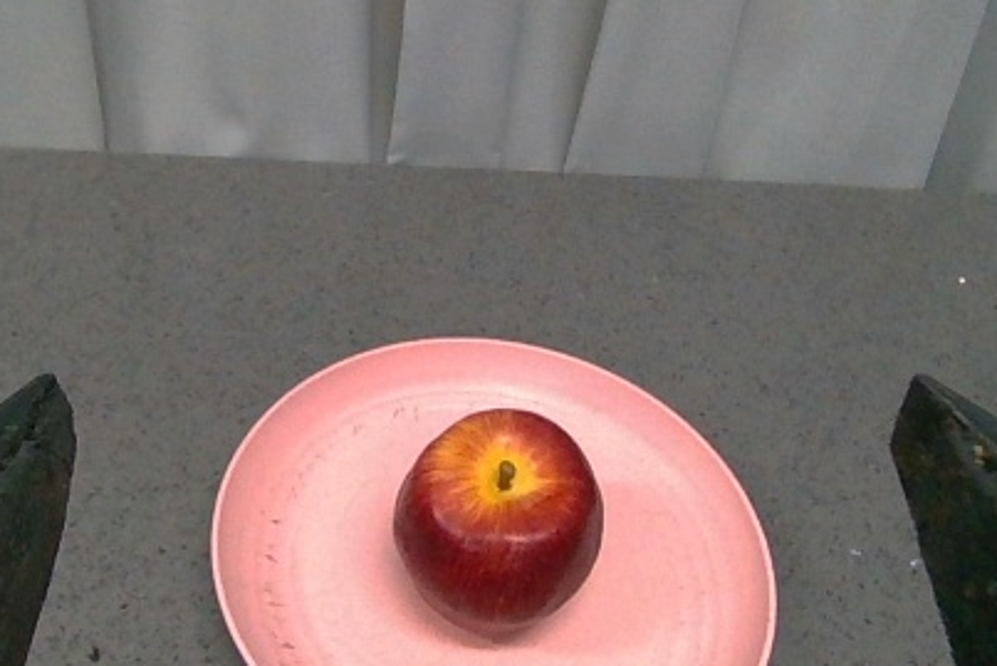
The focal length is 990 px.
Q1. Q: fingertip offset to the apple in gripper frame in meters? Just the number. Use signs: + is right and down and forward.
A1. [0.033, 0.200, 0.174]

